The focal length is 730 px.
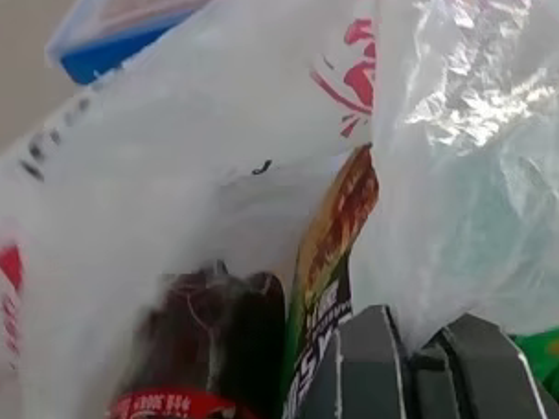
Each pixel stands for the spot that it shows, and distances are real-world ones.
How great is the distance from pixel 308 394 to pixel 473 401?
1.6cm

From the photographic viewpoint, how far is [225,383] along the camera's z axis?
224 mm

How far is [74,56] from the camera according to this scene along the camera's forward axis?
433 mm

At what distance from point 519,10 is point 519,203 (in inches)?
1.54

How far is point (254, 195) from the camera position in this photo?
0.24 metres

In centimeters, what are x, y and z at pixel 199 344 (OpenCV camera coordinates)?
(-2.5, 4.3, 23.0)

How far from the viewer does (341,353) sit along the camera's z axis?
0.242ft

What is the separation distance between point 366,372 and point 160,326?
0.585ft

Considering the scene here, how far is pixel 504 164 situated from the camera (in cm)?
9.8

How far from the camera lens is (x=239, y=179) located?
0.23 m

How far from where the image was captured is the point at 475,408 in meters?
0.07

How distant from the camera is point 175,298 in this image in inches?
9.46

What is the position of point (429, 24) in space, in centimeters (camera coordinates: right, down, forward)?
(2.4, -2.9, 11.5)

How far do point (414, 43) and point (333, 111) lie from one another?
0.08 metres

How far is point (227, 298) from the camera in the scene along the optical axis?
241 mm

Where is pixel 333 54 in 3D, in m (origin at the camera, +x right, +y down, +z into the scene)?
(0.013, -0.037, 0.179)
